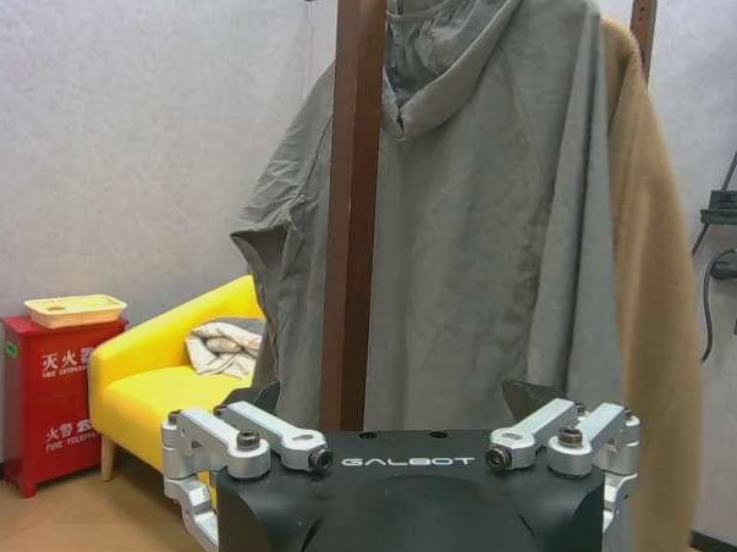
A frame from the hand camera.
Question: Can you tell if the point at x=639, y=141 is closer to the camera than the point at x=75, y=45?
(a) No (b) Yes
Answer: (b)

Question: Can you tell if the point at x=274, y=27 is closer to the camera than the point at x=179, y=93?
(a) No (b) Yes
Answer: (a)

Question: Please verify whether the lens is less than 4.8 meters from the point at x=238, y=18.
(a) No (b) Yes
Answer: (b)

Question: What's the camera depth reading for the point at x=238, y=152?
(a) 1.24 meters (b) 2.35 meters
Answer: (b)

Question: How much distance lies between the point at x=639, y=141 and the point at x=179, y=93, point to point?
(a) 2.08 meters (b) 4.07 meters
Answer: (a)

